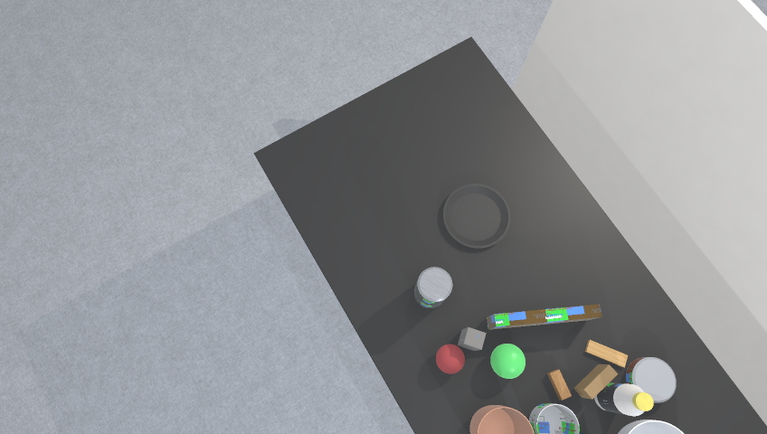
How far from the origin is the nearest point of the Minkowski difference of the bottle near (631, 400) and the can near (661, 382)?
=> 2 cm
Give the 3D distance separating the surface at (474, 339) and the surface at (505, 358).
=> 7 cm
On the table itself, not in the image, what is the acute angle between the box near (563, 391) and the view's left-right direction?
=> 69 deg
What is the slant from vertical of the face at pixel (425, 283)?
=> 90 deg
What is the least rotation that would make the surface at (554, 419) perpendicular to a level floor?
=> 90 deg
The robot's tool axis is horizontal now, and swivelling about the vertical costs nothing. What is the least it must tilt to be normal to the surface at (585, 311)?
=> 90 deg
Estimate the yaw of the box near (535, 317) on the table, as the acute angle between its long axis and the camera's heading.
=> 85 deg
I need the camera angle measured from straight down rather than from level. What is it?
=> 16 deg
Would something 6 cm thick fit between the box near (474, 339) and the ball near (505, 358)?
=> no
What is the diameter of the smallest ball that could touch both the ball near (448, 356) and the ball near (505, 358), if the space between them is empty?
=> 5 cm
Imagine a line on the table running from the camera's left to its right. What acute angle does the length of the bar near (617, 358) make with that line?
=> 23 deg
